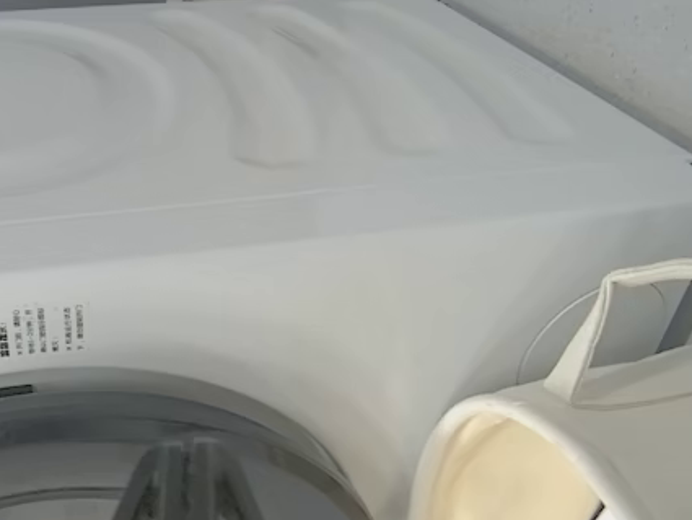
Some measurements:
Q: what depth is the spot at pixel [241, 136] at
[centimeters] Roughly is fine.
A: About 54 centimetres from the camera.
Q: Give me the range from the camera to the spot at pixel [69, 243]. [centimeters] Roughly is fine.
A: The depth is 41 centimetres.
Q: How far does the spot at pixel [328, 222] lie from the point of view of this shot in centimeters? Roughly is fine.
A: 46 centimetres, roughly.
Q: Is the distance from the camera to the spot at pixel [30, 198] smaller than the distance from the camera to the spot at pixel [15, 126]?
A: Yes.
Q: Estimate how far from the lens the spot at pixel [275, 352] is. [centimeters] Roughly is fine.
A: Maybe 48 centimetres.
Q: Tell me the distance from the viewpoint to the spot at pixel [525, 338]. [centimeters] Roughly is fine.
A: Maybe 56 centimetres.
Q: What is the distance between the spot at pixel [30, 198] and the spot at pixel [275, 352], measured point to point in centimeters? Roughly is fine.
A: 17 centimetres or so.
